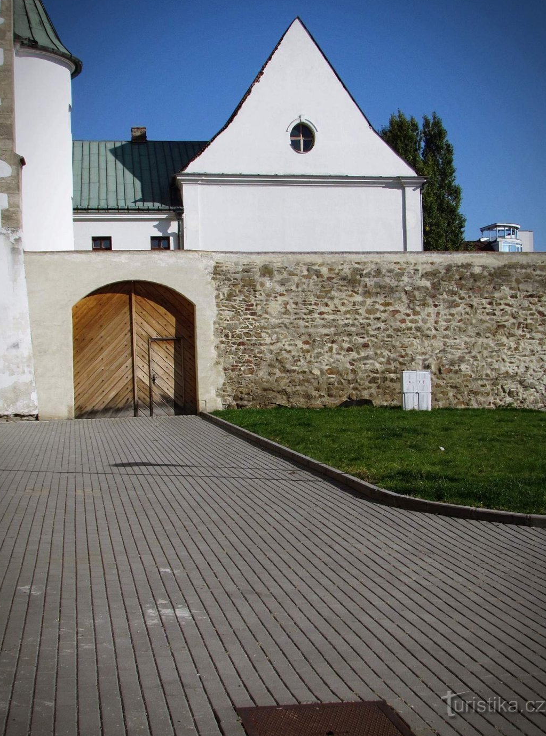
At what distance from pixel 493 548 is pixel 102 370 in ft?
40.7

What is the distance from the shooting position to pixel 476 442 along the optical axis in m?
14.2

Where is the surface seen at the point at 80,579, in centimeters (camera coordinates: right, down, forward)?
(-158, 174, 681)

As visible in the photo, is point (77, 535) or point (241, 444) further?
point (241, 444)

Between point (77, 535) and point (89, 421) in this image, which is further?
point (89, 421)

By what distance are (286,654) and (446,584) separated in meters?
1.99

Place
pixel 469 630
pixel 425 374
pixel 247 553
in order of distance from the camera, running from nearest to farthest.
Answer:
pixel 469 630, pixel 247 553, pixel 425 374

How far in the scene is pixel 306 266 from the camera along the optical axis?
775 inches

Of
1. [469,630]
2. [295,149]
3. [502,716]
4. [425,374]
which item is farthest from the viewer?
[295,149]

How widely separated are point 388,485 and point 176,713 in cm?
615

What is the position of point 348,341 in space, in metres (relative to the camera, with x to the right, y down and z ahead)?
(1.82, -0.63, 19.84)

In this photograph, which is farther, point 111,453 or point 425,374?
point 425,374

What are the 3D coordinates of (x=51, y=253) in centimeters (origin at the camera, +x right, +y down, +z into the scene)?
(-483, -249, 1815)

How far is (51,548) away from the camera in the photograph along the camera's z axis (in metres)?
7.75

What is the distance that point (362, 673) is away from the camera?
498cm

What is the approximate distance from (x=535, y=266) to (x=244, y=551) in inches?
608

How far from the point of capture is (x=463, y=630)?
225 inches

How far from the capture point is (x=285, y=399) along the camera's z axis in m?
19.6

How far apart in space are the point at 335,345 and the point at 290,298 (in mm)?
1577

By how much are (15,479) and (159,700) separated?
7.26m

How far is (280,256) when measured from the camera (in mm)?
19574

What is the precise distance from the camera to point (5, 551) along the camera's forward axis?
7.63 metres

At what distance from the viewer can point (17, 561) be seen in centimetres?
729
